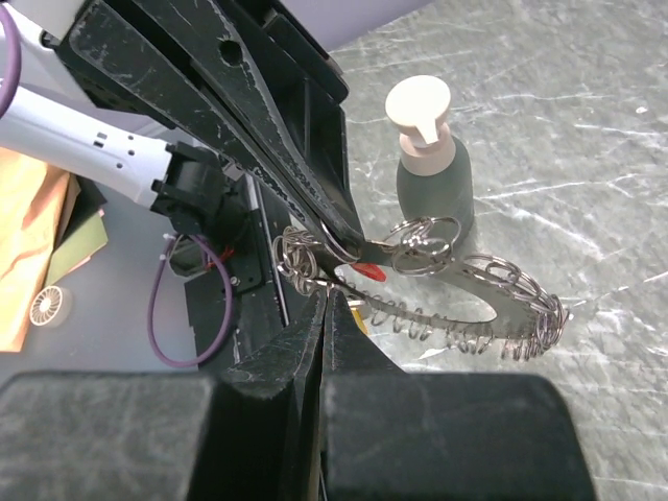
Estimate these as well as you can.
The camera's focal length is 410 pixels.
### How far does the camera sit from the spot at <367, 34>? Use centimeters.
65 centimeters, roughly.

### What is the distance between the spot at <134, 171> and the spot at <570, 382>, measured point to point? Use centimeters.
Around 47 centimeters, point to point.

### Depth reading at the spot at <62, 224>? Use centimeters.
Somewhere near 68 centimeters.

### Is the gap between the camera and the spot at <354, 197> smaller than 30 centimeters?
no

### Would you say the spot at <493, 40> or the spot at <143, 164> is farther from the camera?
The spot at <493, 40>, by depth.

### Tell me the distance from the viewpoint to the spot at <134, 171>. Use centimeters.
42 centimeters or so.

